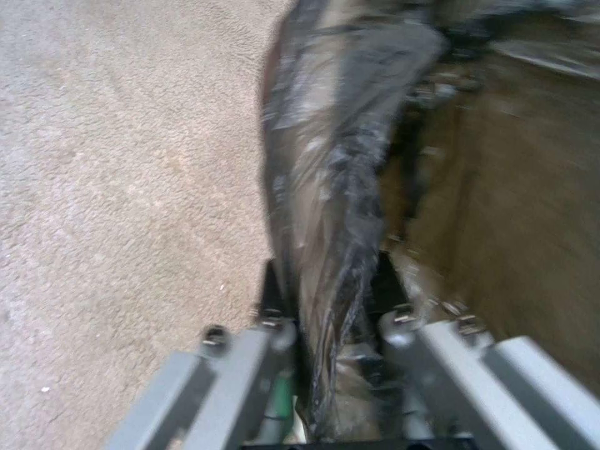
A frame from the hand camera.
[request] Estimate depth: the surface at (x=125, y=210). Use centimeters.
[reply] 30.3
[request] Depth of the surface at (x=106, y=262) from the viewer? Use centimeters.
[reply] 28.4
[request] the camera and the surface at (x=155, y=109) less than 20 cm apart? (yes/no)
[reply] No.
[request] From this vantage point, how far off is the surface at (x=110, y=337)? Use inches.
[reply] 10.5
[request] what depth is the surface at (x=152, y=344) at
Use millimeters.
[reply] 272
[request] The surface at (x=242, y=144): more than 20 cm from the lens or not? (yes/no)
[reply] Yes.
